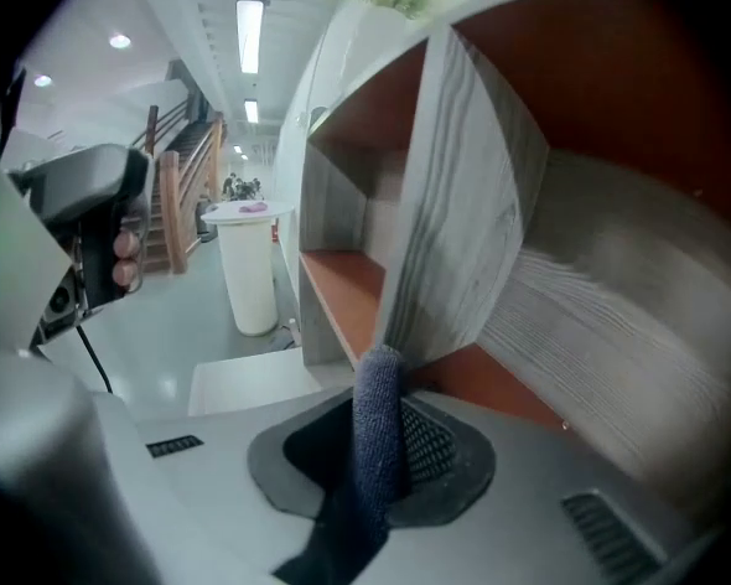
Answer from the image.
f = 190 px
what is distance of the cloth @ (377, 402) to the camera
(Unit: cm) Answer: 8.3 centimetres
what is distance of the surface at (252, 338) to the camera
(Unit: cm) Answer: 110.3 centimetres
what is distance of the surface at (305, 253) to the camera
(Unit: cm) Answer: 34.4 centimetres
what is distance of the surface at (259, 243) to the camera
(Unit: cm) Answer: 91.5 centimetres
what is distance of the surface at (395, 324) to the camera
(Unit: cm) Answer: 10.1 centimetres
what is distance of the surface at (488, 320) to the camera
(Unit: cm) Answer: 17.2 centimetres
